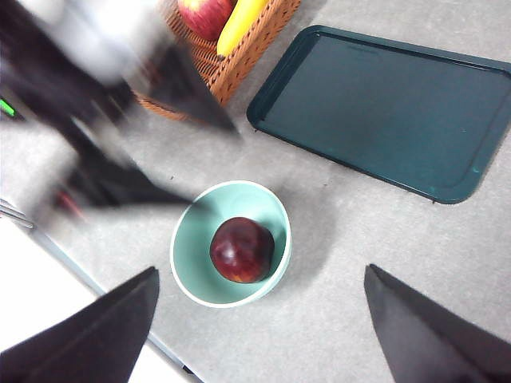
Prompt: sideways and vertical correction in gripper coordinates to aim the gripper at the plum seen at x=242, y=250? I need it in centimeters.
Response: Left: 1.8 cm, down: 9.5 cm.

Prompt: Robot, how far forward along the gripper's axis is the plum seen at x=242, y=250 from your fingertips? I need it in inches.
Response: 7.0 in.

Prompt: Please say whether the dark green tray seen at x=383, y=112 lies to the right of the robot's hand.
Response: Yes.

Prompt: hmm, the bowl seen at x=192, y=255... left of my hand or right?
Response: Left.

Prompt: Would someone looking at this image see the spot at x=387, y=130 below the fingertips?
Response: No.

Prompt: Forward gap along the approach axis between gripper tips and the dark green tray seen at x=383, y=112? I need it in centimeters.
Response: 28.7 cm.

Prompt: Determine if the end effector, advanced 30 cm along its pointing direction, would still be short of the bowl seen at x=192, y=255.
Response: No.

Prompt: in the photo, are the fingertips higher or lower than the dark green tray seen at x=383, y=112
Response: Lower.

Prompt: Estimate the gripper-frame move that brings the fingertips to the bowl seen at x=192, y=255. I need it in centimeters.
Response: Left: 7.4 cm, down: 13.0 cm, forward: 22.6 cm.

